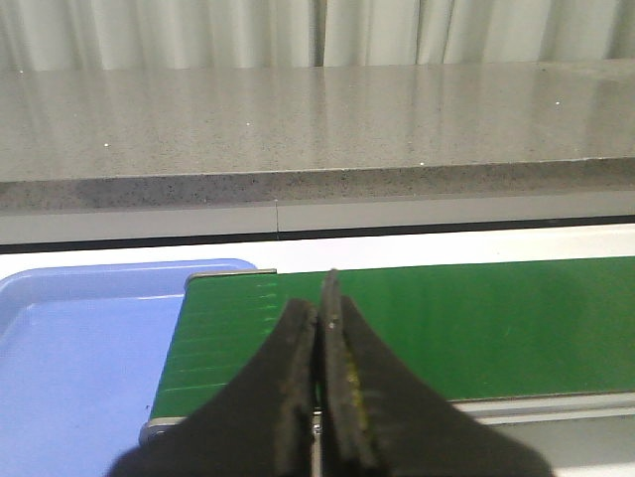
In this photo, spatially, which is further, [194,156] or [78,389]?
[194,156]

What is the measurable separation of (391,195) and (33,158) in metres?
0.443

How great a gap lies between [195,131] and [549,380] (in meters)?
0.553

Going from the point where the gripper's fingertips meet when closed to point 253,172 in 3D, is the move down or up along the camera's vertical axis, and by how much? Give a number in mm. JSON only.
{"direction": "up", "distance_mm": 87}

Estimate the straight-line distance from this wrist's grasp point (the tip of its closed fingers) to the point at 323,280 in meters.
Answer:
0.303

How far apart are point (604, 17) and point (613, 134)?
24.10 inches

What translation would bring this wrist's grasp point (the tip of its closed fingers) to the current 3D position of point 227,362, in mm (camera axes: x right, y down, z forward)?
(-62, 66, 223)

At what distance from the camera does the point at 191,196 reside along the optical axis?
581 mm

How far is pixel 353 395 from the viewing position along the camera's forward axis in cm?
7.1

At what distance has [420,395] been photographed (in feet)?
0.233

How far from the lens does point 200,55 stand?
1080 mm

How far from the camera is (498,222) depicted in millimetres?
649

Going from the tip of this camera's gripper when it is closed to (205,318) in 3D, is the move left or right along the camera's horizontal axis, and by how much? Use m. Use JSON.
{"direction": "left", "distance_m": 0.086}

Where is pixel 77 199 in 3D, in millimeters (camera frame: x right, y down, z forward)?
(-276, -22, 567)

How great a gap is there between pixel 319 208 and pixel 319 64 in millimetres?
607

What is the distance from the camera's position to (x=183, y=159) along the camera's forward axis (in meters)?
0.608

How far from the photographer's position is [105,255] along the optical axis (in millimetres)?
584

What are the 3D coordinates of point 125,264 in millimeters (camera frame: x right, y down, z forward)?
(-200, 48, 510)

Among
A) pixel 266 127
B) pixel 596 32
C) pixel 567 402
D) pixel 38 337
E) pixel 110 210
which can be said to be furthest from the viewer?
pixel 596 32

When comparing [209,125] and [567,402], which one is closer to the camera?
[567,402]

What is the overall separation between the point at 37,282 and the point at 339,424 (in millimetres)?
513

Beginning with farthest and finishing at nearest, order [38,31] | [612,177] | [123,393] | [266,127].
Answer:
[38,31]
[266,127]
[612,177]
[123,393]

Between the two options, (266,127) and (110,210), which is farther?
(266,127)

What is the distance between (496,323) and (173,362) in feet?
0.781

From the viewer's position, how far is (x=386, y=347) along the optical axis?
0.088 metres

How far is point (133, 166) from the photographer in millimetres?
587

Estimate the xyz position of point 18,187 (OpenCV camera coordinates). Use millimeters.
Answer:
(-335, -35, 552)
